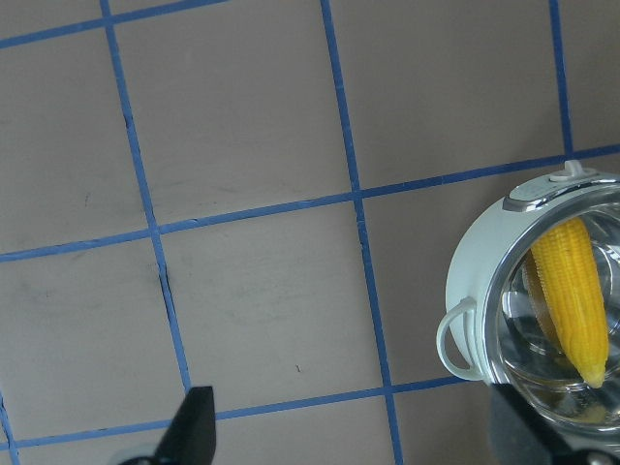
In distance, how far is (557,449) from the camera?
110 millimetres

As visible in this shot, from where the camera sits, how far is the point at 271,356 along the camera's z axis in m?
0.539

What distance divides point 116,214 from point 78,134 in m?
0.101

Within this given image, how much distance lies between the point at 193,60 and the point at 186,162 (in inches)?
4.44

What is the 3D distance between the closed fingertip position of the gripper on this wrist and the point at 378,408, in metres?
0.418

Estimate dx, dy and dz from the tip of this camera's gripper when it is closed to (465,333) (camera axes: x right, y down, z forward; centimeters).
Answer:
(12.9, 3.7, 25.8)

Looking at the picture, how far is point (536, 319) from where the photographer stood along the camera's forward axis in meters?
0.484

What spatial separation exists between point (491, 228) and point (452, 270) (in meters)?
0.066

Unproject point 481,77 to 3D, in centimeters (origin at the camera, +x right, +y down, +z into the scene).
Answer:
(18.4, -17.0, 49.2)

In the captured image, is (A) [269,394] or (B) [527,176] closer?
(B) [527,176]

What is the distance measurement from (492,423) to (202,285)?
432mm

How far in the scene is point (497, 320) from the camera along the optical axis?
15.49 inches

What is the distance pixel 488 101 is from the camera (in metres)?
0.495

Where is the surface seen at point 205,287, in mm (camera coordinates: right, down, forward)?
(-128, 66, 531)

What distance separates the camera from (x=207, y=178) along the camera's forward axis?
51.5 centimetres

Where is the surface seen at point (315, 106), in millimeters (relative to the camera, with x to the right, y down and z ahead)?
(1, -141, 502)

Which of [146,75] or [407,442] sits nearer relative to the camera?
[146,75]

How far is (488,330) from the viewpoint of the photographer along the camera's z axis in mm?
391

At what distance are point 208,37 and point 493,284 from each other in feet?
1.286

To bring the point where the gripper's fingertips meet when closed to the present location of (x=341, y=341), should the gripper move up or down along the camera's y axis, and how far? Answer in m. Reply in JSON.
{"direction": "down", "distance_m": 0.072}

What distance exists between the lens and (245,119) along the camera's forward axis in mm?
506

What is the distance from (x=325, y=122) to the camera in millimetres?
503

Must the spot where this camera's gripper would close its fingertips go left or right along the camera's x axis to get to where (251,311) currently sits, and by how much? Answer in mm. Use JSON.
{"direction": "left", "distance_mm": 87}

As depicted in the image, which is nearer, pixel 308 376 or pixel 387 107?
pixel 387 107

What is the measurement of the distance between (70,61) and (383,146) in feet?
1.199
